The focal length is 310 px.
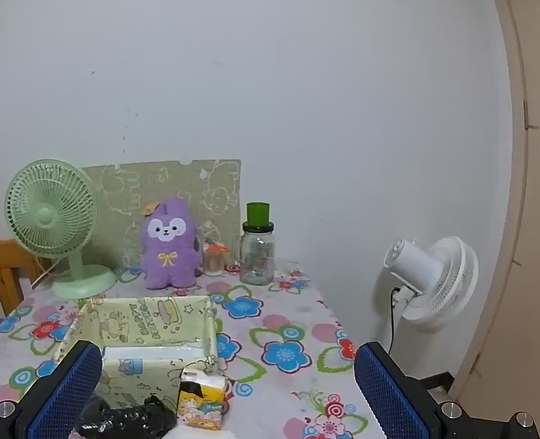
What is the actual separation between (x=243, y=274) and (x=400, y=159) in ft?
1.886

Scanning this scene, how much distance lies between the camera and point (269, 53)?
71.7cm

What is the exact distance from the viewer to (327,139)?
2.634ft

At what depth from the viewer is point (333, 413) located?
332mm

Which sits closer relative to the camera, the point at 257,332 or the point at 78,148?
the point at 257,332

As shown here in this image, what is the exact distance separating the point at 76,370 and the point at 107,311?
0.390 m

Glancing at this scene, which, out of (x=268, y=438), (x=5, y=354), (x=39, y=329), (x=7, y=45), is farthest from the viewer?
(x=7, y=45)

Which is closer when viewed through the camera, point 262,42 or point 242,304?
point 242,304

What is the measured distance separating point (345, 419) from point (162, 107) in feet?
2.455

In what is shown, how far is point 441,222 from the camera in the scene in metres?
0.944

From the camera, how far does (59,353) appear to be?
26.4cm

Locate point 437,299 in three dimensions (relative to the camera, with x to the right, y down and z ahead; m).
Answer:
(0.447, 0.192, 0.699)

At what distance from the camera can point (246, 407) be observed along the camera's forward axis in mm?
339

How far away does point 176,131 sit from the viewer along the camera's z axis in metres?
0.720

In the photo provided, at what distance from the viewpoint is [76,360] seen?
75 millimetres

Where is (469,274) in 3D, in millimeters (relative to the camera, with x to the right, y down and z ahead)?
(523, 120, 662)

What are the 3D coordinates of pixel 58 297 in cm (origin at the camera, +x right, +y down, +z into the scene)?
(-48.8, 17.2, 56.7)

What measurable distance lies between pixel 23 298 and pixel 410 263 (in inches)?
45.23

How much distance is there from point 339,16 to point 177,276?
82.5 cm

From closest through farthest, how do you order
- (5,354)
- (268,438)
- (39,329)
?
(268,438) → (5,354) → (39,329)

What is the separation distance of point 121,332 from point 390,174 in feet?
2.650

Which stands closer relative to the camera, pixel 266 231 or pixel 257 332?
pixel 257 332

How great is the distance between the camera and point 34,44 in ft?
1.826
